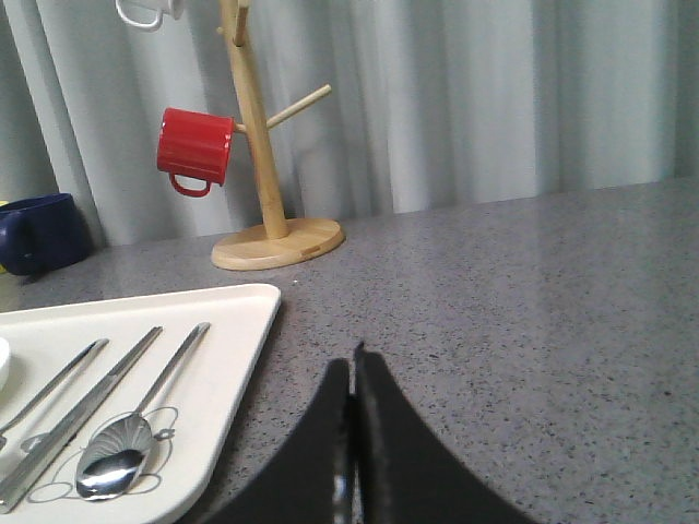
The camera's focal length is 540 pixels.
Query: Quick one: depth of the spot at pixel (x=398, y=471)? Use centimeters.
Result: 7.2 cm
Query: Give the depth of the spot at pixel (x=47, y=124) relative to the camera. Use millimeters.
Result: 681 mm
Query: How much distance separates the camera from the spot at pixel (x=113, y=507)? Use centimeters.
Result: 25.3 cm
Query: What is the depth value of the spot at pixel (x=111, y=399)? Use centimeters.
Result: 34.6 cm
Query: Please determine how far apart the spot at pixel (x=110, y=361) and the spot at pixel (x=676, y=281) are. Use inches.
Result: 16.2 in
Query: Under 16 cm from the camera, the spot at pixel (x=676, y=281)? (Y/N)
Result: N
